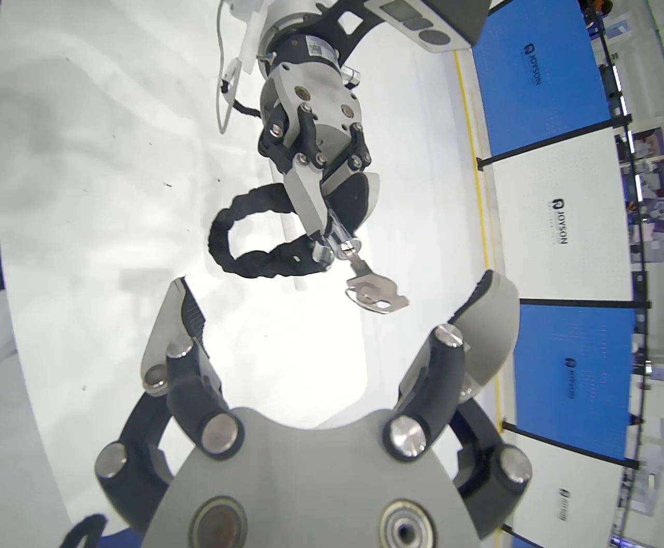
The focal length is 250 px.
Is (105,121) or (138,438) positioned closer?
(138,438)

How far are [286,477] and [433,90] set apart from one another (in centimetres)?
293.4

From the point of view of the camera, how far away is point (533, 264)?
2.648m

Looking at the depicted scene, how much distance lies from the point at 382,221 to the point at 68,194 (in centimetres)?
156.5

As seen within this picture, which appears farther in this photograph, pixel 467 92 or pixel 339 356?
pixel 467 92

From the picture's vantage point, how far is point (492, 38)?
2367 millimetres

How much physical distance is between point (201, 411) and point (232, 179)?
1.530ft

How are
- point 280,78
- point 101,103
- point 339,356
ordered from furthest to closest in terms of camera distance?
point 339,356 > point 101,103 > point 280,78

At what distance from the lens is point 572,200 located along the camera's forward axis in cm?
229.6

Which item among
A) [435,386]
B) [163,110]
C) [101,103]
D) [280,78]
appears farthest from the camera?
[163,110]

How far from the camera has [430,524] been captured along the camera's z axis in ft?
0.145

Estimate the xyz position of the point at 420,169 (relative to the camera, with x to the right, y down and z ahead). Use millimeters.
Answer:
(815, -786, 2003)

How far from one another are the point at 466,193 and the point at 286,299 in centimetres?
265.3

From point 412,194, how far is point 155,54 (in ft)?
5.961

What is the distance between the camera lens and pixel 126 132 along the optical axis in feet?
1.206

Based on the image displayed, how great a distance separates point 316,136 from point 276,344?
1.395ft

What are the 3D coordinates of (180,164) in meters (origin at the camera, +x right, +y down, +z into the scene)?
(-0.238, -0.170, 0.413)

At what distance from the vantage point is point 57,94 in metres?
0.315

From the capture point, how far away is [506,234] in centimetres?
280.0

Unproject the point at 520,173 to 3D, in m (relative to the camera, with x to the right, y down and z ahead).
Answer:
(2.186, -1.002, 2.567)

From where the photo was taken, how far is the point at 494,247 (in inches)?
113.47

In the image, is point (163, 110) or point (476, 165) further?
point (476, 165)

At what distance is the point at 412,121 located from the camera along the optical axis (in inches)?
77.67
